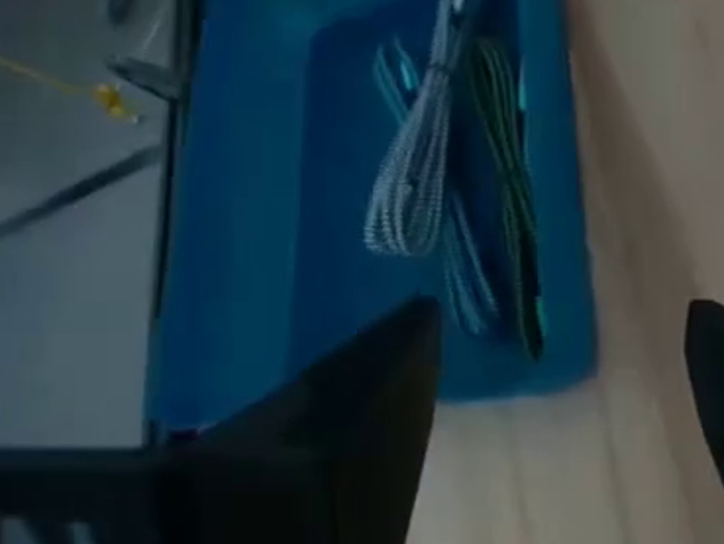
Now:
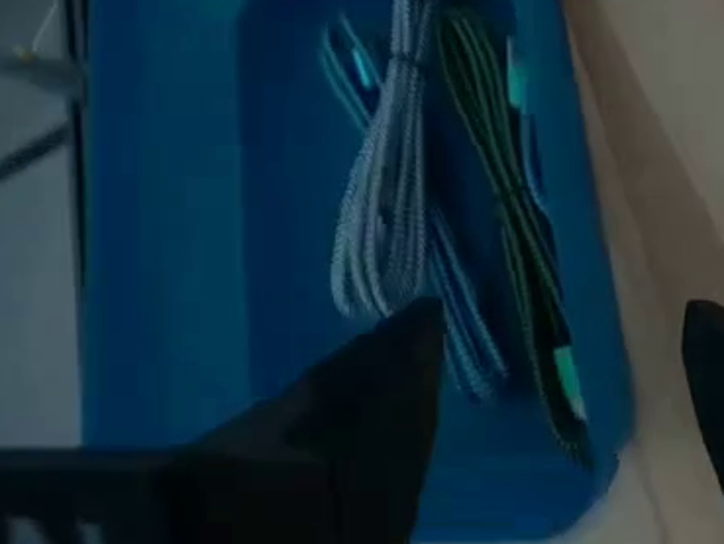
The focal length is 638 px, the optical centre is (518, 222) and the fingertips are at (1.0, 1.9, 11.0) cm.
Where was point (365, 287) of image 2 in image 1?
[392, 231]
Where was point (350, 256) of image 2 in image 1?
[381, 207]
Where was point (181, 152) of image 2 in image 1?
[257, 140]
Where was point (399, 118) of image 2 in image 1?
[431, 111]
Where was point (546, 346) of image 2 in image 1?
[530, 295]
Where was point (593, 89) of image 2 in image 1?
[588, 103]
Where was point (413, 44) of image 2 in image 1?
[447, 57]
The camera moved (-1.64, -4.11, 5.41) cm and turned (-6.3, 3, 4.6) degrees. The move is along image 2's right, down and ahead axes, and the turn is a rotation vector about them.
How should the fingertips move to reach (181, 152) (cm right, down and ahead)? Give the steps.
Same point in image 1: (257, 140)
Lens distortion: small
Without the rotation = (257, 140) rotated by (6.3, -3, -4.6) degrees = (203, 88)
Parallax in y = 88 - 152 = -64 px
Pixels from centre = 88 - 222 = -134 px
Depth = (focal length * move down - pixels from centre * move ahead) / parallax = (638 * (-4.11) - (-134) * 5.41) / (-64) = (-2622.18 - (-724.94)) / (-64) = -1897.24 / (-64) = 29.6 cm
Right of the camera = (x - centre x) * depth / focal length = (181 - 518) * 29.6 / 638 = -15.6 cm
Down from the camera = (y - centre y) * depth / focal length = (152 - 222) * 29.6 / 638 = -3.2 cm
Offset = (right, down, depth) - fingertips = (-15.6, -3.2, 29.6) - (1.0, 1.9, 11.0) = (-16.6, -5.1, 18.6) cm
Between the fingers? no
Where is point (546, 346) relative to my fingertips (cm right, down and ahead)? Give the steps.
Same point in image 1: (530, 295)
Lens distortion: small
Without the rotation = (530, 295) rotated by (6.3, -3, -4.6) degrees = (500, 225)
Parallax in y = 225 - 346 = -121 px
Pixels from centre = 225 - 222 = 3 px
Depth = (focal length * move down - pixels from centre * move ahead) / parallax = (638 * (-4.11) - 3 * 5.41) / (-121) = (-2622.18 - 16.23) / (-121) = -2638.41 / (-121) = 21.8 cm
Right of the camera = (x - centre x) * depth / focal length = (546 - 518) * 21.8 / 638 = 1.0 cm
Down from the camera = (y - centre y) * depth / focal length = (346 - 222) * 21.8 / 638 = 4.2 cm
Offset = (right, down, depth) - fingertips = (1.0, 4.2, 21.8) - (1.0, 1.9, 11.0) = (0.0, 2.3, 10.8) cm
Between the fingers? no
